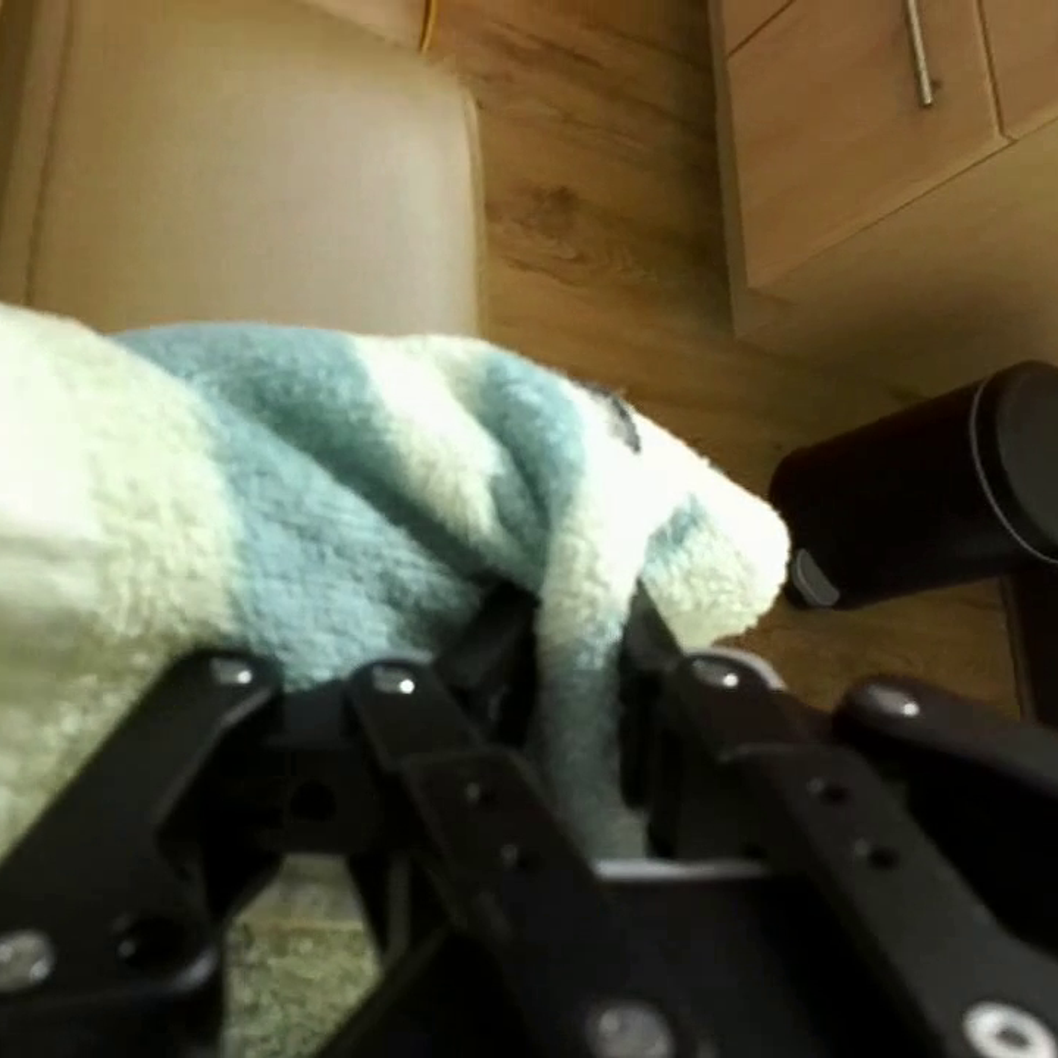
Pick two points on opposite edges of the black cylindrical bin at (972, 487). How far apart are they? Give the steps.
Real size ≈ 19.2 cm
Edges: (928, 401), (966, 581)
Size in pixels = √((966 - 928)² + (581 - 401)²) = 184 px
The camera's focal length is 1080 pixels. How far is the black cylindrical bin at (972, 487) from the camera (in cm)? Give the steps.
Distance from the camera = focal length × real size / size in pixels = 1080 × 19.2 / 184 = 112.7 cm
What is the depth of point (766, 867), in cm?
9.8
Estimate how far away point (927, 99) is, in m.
1.009
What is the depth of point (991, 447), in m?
1.045
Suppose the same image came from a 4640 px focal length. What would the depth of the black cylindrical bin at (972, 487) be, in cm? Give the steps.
Distance from the camera = focal length × real size / size in pixels = 4640 × 19.2 / 184 = 484.2 cm
